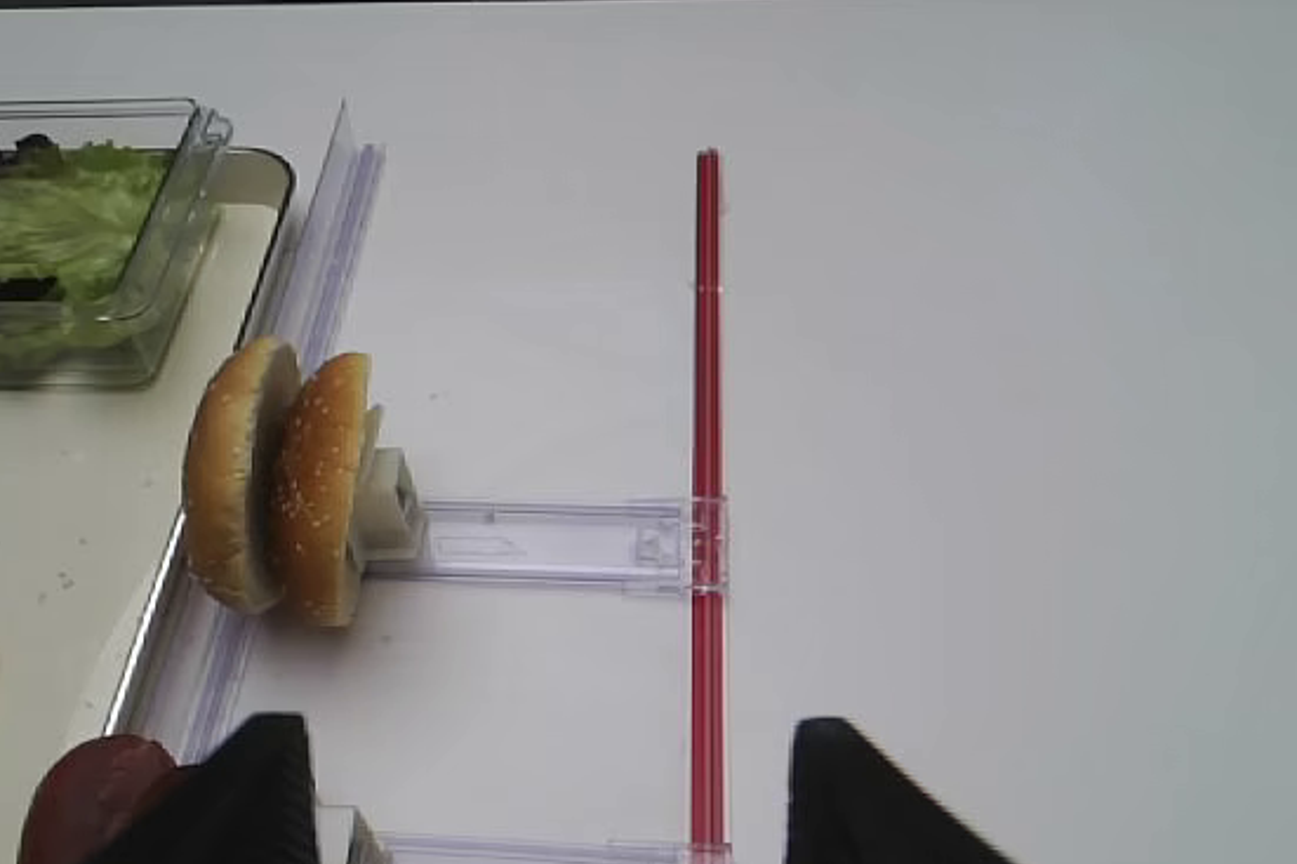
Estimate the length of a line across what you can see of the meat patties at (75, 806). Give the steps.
Physical size ≈ 4.6 cm
Endpoints: (17, 854), (154, 743)
Size in pixels = √((154 - 17)² + (854 - 743)²) = 176 px
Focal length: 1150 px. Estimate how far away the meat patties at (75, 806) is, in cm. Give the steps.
Depth = focal length × physical size / size in pixels = 1150 × 4.6 / 176 = 30.1 cm
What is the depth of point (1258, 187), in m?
0.508
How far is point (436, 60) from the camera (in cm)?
61.2
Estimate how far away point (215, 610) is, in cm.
40.6
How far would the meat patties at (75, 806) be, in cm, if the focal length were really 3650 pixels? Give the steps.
Depth = focal length × physical size / size in pixels = 3650 × 4.6 / 176 = 95.4 cm
